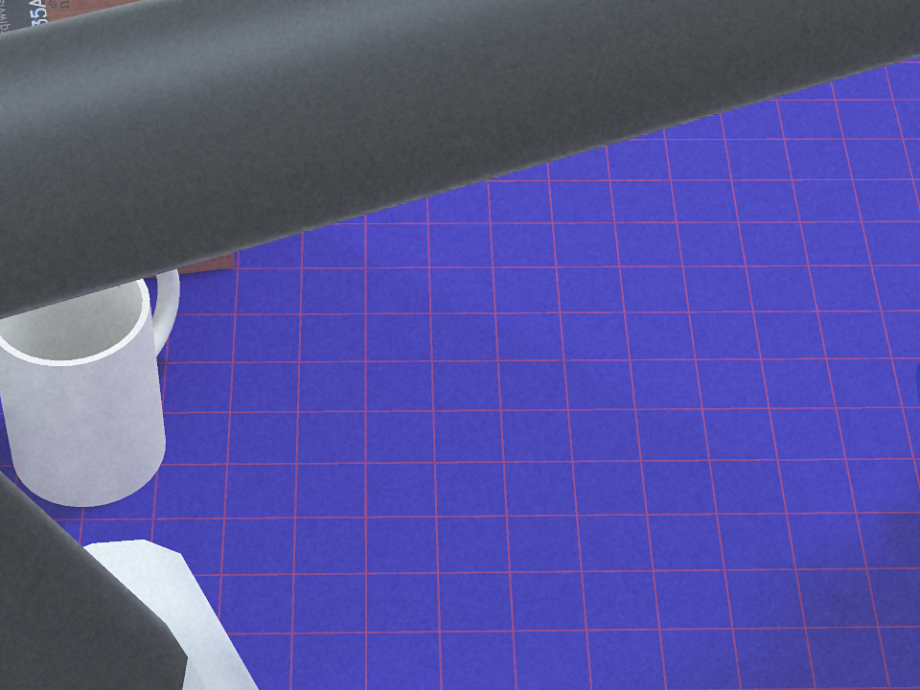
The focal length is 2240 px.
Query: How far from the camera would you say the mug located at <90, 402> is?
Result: 940 millimeters
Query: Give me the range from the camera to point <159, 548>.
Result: 795 millimeters
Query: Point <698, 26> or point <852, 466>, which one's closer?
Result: point <698, 26>
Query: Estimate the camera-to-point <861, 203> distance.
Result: 1134 millimeters
